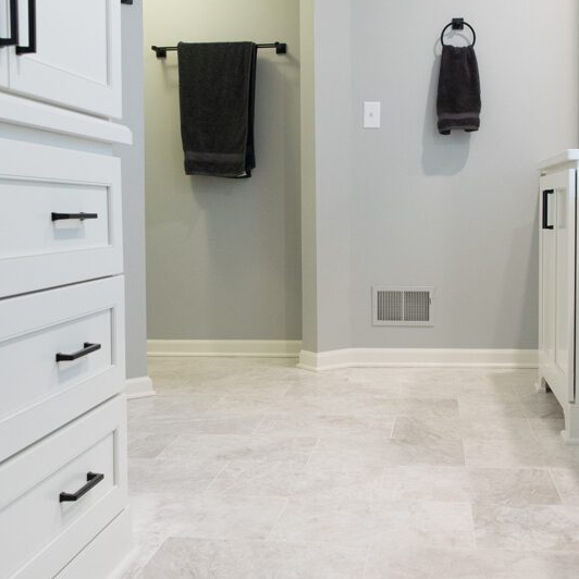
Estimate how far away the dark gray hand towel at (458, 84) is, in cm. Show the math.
Opposite edges: (450, 44), (449, 133)
Physical span ≈ 39.1 cm
Span in pixels = √((450 - 449)² + (133 - 44)²) = 89 px
Focal length ≈ 860 px
Depth = focal length · physical span / span in pixels = 860 · 39.1 / 89 = 377.8 cm
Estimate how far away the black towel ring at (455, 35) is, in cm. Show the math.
Opposite edges: (439, 39), (476, 38)
Physical span ≈ 16.6 cm
Span in pixels = √((476 - 439)² + (39 - 38)²) = 37 px
Depth = focal length · physical span / span in pixels = 860 · 16.6 / 37 = 385.8 cm
